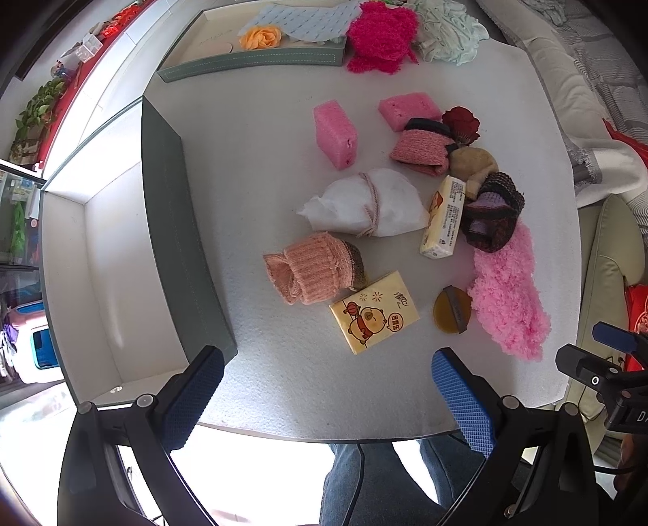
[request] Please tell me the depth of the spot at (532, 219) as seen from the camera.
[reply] 27.6cm
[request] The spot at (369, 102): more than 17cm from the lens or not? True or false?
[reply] true
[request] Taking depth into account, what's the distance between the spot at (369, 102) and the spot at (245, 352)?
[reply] 36.1cm
